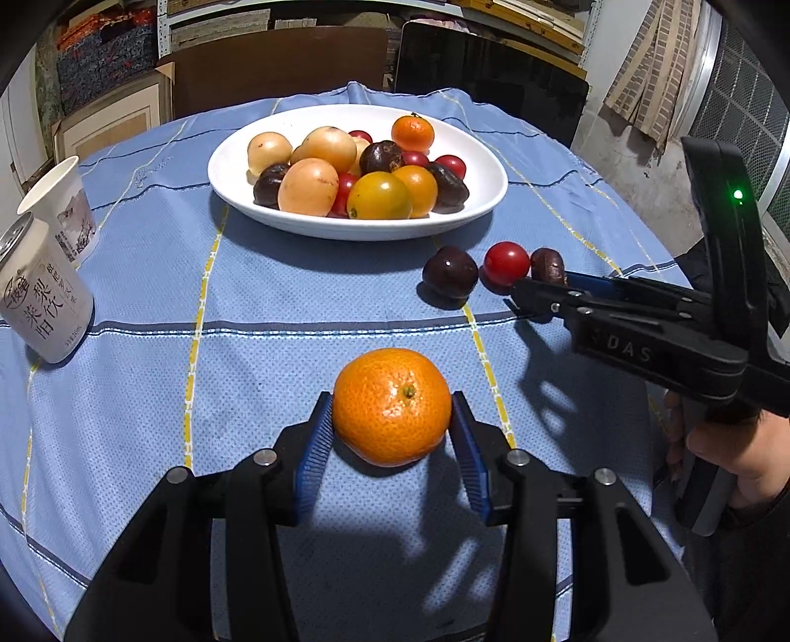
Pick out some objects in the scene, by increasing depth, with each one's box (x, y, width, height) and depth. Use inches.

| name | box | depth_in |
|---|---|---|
| beige round fruit | [277, 158, 62, 59] | 6.2 |
| dark purple fruit | [422, 246, 56, 54] | 6.4 |
| beige round fruit | [301, 126, 56, 48] | 6.8 |
| red cherry tomato | [330, 173, 28, 45] | 7.1 |
| dark purple fruit | [254, 163, 35, 46] | 7.2 |
| beige round fruit | [247, 132, 46, 45] | 7.6 |
| dark purple fruit | [359, 140, 46, 35] | 7.7 |
| dark purple fruit | [427, 161, 43, 47] | 8.0 |
| red cherry tomato | [402, 151, 28, 16] | 8.6 |
| red cherry tomato | [435, 155, 32, 25] | 9.1 |
| white oval plate | [208, 104, 300, 137] | 9.5 |

